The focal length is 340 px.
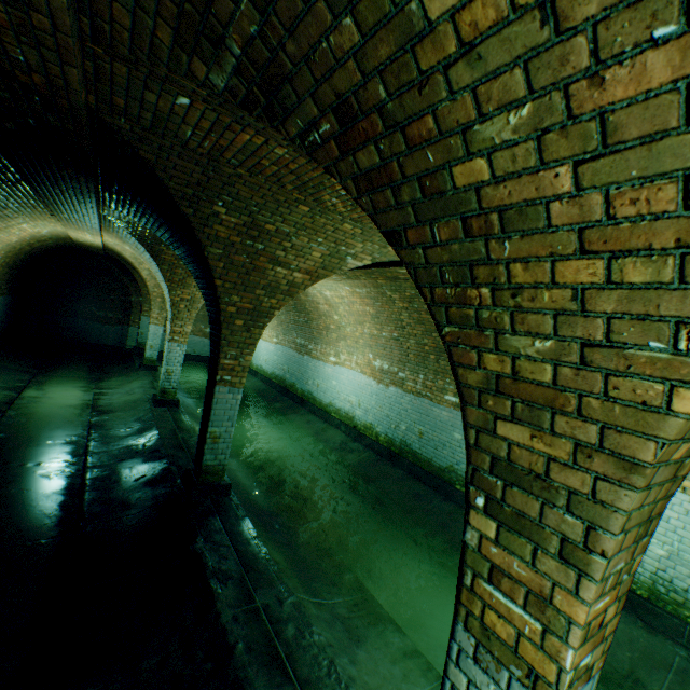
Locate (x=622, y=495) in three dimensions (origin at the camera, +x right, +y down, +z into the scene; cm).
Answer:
(91, 49, 113)

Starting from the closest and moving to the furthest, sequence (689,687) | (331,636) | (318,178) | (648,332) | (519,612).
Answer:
(648,332) < (519,612) < (318,178) < (331,636) < (689,687)

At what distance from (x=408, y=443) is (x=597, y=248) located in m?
8.12

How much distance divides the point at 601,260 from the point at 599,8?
1.92 ft

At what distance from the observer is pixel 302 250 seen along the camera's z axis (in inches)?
188

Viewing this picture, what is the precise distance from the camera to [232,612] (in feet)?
11.5

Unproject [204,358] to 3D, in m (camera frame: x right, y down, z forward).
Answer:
(-8.04, 0.77, 19.72)

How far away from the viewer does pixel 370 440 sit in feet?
31.5

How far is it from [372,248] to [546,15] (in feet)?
13.5

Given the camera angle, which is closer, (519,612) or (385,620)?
(519,612)

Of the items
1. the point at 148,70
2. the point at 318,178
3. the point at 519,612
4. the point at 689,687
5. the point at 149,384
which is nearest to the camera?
the point at 519,612

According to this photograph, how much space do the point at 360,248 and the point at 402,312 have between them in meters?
3.75

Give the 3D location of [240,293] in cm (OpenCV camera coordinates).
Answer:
(-152, -75, 505)

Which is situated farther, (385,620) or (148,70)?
(385,620)

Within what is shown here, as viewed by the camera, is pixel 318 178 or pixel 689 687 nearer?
pixel 318 178

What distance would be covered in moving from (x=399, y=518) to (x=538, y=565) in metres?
6.00

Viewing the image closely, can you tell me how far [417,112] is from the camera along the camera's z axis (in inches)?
47.2

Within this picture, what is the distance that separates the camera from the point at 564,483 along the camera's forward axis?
50.2 inches

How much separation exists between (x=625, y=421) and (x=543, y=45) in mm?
1085

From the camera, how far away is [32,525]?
4832 mm

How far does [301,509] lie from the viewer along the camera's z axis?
21.8ft

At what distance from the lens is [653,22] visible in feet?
2.34

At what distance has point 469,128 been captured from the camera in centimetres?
111
